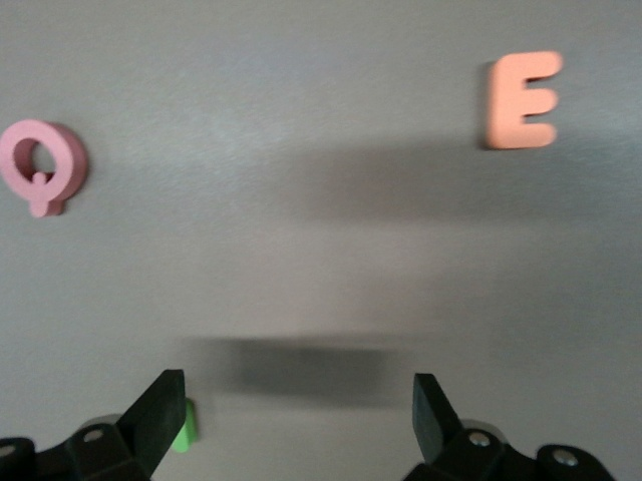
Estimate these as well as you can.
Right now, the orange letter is 13.9 cm from the gripper tips.
